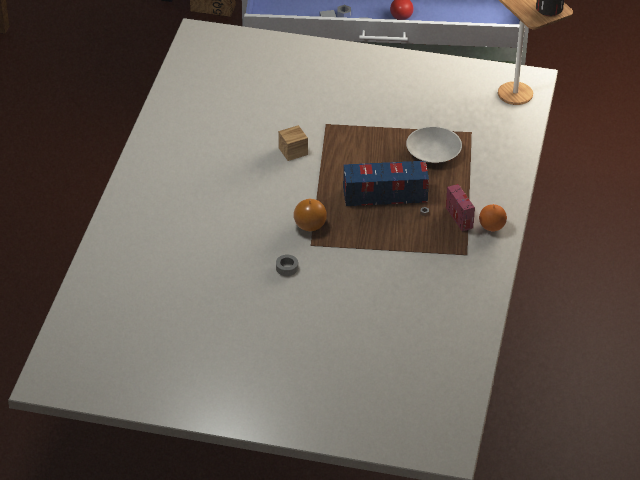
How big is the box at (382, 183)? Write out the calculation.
Actual size ≈ 20.2 cm
Edge pixels: (343, 185), (428, 181)
Apparent size = √((428 − 343)² + (185 − 181)²) = 85 px
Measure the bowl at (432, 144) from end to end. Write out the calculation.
Actual size ≈ 13.6 cm
Edge pixels: (406, 144), (461, 144)
Apparent size = 461 − 406 = 55 px
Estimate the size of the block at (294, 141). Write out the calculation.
Actual size ≈ 7.8 cm
Edge pixels: (278, 147), (307, 138)
Apparent size = √((307 − 278)² + (147 − 138)²) = 30 px
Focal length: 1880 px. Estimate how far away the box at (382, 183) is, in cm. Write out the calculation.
Depth = focal length × actual size ÷ apparent size = 1880 × 20.2 ÷ 85 = 446.8 cm
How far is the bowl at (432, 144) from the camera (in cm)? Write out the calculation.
Depth = focal length × actual size ÷ apparent size = 1880 × 13.6 ÷ 55 = 464.9 cm
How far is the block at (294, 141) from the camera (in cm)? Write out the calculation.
Depth = focal length × actual size ÷ apparent size = 1880 × 7.8 ÷ 30 = 488.8 cm
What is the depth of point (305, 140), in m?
4.599
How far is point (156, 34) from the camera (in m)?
5.992
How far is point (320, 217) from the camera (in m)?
4.391
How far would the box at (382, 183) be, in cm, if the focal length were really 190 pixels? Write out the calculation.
Depth = focal length × actual size ÷ apparent size = 190 × 20.2 ÷ 85 = 45.2 cm
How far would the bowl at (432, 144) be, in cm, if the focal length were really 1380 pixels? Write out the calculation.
Depth = focal length × actual size ÷ apparent size = 1380 × 13.6 ÷ 55 = 341.2 cm
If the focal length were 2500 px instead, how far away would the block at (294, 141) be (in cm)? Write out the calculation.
Depth = focal length × actual size ÷ apparent size = 2500 × 7.8 ÷ 30 = 650.0 cm
